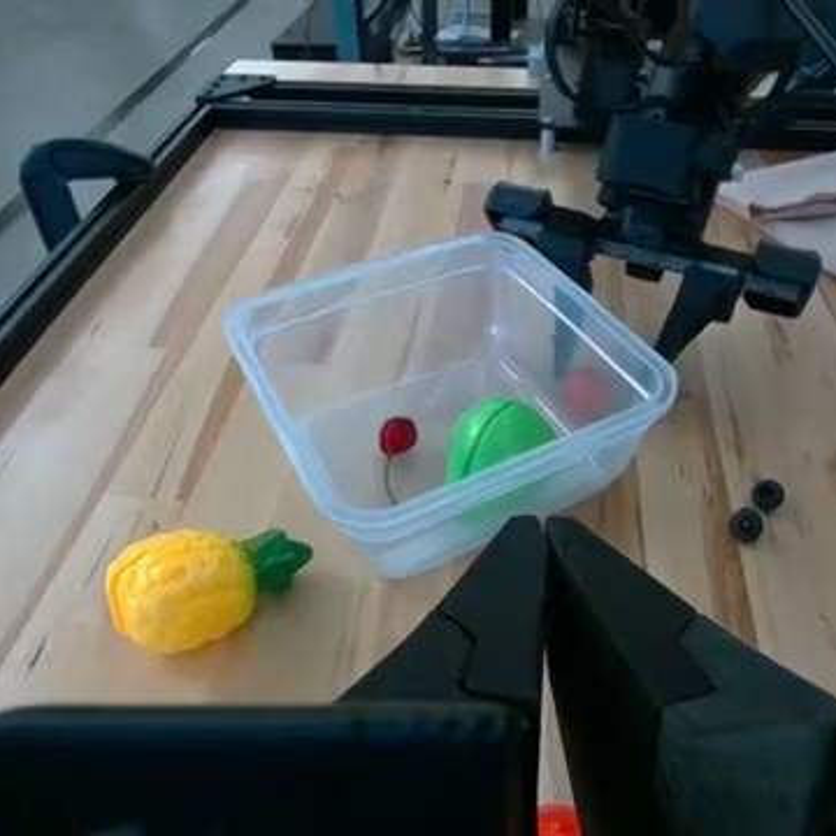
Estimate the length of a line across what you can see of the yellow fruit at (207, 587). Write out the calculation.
Physical size ≈ 4.3 cm
Endpoints: (207, 532), (207, 642)
Size in the image = 642 − 532 = 110 px
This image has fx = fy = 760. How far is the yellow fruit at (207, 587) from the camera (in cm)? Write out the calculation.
Distance = focal length × physical size ÷ size in the image = 760 × 4.3 ÷ 110 = 29.7 cm
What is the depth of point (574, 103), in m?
0.675
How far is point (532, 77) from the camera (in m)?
0.770
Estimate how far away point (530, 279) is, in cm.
39.5
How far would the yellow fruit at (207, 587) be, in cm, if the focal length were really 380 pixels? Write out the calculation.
Distance = focal length × physical size ÷ size in the image = 380 × 4.3 ÷ 110 = 14.9 cm
